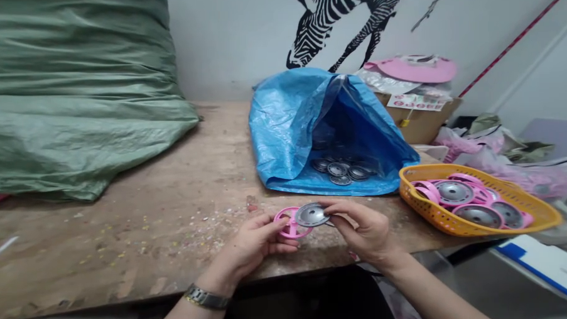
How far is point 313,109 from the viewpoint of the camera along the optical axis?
0.463 metres

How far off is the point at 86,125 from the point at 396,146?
2.605ft

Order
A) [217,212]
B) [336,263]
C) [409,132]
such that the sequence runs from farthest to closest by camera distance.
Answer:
[409,132] > [217,212] > [336,263]

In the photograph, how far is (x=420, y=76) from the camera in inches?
40.49

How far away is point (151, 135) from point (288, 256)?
0.568m

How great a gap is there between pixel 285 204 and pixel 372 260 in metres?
0.226

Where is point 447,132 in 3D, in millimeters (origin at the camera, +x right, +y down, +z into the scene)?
(963, -207, 1165)

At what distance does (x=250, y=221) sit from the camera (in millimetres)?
306

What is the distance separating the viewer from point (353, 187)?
500mm

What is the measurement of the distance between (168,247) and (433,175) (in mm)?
607

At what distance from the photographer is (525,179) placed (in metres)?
0.892

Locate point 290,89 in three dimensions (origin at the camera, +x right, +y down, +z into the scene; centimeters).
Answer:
(2.8, -33.9, 76.0)

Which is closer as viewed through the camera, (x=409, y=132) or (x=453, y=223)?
(x=453, y=223)

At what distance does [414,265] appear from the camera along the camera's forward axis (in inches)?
9.45

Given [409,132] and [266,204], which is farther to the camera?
[409,132]

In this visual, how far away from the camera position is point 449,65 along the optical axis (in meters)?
1.088

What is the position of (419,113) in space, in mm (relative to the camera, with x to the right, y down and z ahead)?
(726, -320, 1071)

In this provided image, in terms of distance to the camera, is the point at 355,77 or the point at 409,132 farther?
the point at 409,132

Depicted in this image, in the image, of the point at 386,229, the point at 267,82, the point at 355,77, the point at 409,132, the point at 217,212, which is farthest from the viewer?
the point at 409,132

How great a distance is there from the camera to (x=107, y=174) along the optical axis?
0.463m

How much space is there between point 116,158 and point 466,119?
103.07 inches

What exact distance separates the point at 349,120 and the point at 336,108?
0.284 feet

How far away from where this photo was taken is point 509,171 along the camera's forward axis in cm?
90.5
